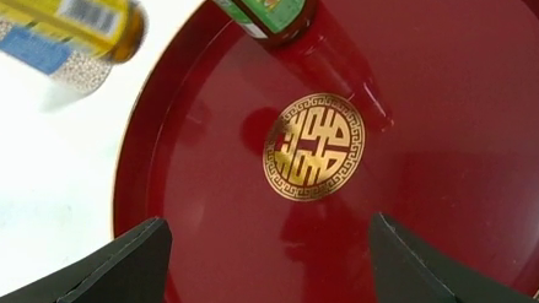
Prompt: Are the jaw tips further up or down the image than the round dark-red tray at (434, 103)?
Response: down

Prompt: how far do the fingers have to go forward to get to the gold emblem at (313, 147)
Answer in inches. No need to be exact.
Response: 5 in

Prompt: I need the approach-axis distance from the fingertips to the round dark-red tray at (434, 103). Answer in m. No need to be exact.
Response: 0.11 m

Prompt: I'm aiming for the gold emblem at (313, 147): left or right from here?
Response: right

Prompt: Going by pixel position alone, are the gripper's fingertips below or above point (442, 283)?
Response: above

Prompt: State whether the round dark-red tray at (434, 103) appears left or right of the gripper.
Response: right

